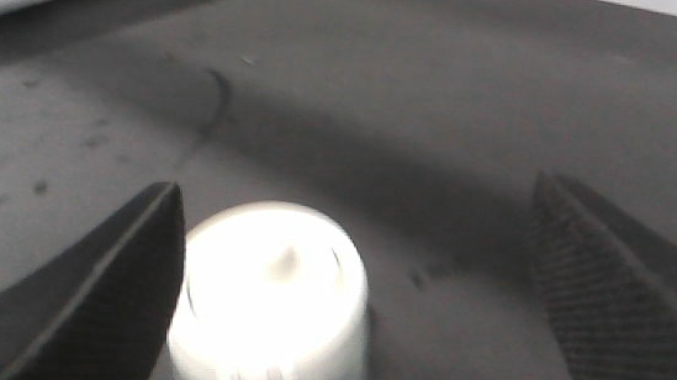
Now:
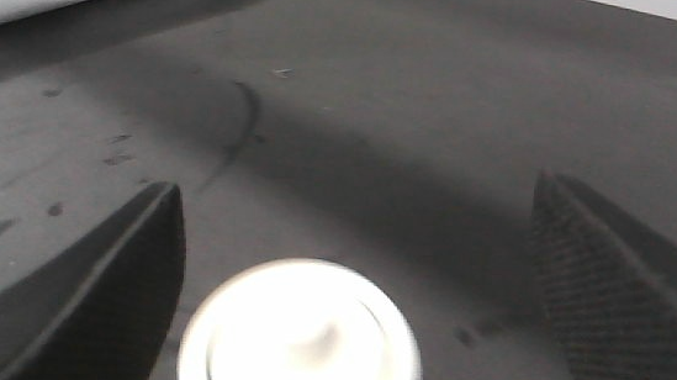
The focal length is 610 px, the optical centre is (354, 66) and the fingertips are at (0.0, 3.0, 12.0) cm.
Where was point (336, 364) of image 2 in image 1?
[296, 280]
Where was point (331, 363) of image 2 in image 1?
[293, 280]
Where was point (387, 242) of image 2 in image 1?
[350, 203]
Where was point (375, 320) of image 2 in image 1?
[334, 254]
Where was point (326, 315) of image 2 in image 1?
[288, 242]
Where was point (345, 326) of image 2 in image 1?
[305, 251]
